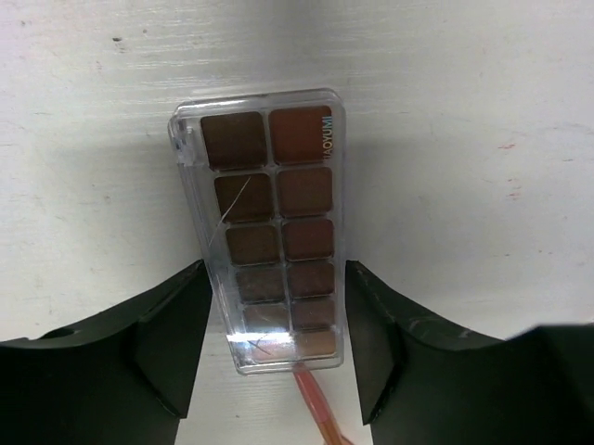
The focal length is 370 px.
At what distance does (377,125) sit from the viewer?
0.391 feet

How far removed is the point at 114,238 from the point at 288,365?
97 millimetres

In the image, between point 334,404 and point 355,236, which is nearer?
point 355,236

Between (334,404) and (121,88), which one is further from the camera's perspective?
(334,404)

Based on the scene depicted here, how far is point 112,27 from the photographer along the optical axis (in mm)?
99

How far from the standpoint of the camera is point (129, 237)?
14.0 cm

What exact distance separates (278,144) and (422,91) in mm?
48

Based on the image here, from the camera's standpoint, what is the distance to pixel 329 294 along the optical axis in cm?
15.0

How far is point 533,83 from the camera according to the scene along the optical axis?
11.4 centimetres

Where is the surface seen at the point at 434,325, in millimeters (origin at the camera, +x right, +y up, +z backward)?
(32, -22, -80)

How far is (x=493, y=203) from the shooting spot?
14.0cm

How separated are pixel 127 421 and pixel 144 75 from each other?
91mm

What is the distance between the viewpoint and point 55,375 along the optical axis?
5.2 cm

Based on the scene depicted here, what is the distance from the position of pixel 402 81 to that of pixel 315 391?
0.552ft

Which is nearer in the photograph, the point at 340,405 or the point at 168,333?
the point at 168,333

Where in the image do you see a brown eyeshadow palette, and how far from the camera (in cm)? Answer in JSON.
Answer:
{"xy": [268, 226], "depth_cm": 13.1}

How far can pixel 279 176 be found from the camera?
12.0 centimetres

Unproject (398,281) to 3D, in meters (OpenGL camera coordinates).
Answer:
(0.048, -0.024, -0.161)

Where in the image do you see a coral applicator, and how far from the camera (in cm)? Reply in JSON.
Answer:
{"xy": [317, 413], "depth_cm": 21.7}
